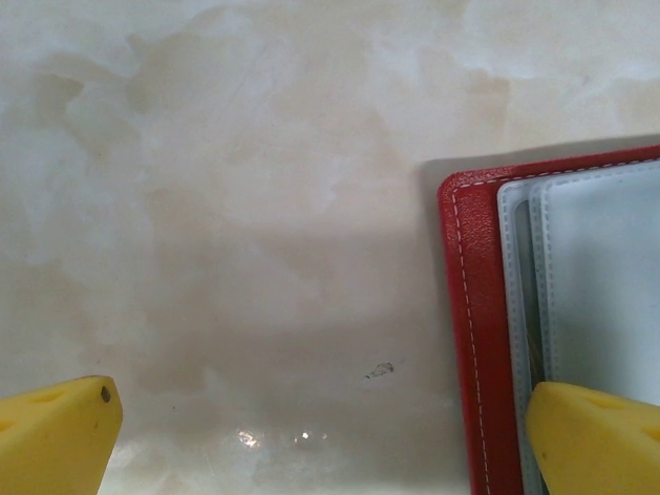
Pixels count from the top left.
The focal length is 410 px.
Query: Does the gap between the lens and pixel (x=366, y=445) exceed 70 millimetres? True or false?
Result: true
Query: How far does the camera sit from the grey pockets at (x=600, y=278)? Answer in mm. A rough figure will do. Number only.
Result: 92
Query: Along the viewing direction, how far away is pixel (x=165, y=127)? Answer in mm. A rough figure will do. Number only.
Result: 104
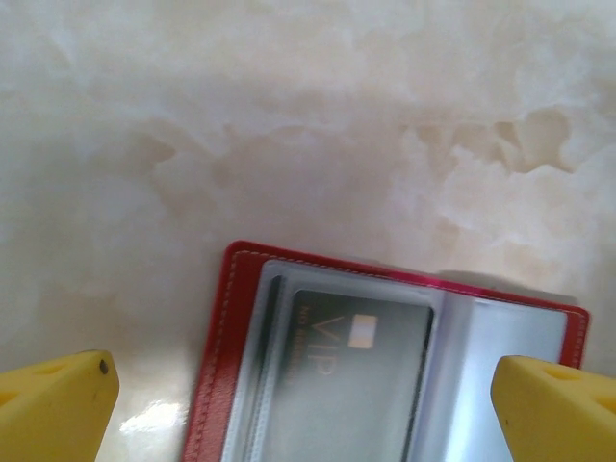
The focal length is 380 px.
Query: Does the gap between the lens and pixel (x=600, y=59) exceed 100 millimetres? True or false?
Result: true
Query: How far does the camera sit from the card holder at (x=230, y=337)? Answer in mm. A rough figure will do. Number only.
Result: 122
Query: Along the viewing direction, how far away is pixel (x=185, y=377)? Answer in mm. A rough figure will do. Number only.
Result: 119
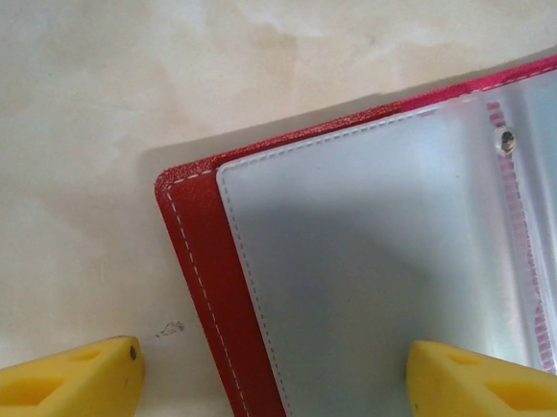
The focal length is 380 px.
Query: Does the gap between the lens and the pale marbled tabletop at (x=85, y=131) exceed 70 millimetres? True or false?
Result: true
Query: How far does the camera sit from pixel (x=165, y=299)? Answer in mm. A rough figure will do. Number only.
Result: 93
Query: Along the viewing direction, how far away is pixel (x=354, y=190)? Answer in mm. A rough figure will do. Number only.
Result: 92
